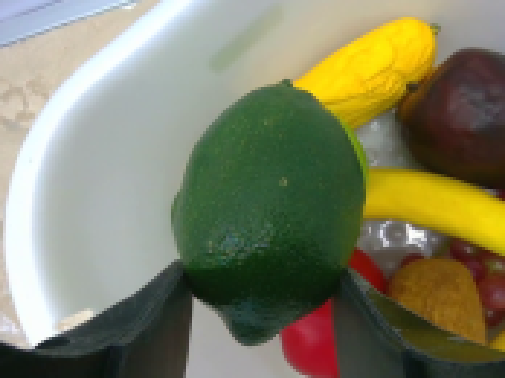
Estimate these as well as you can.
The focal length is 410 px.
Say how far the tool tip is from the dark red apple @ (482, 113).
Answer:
14.3 centimetres
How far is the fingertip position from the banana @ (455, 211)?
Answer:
12.6 centimetres
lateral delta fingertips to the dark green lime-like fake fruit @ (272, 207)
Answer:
0.3 centimetres right
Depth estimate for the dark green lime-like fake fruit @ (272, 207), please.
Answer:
11.4 centimetres
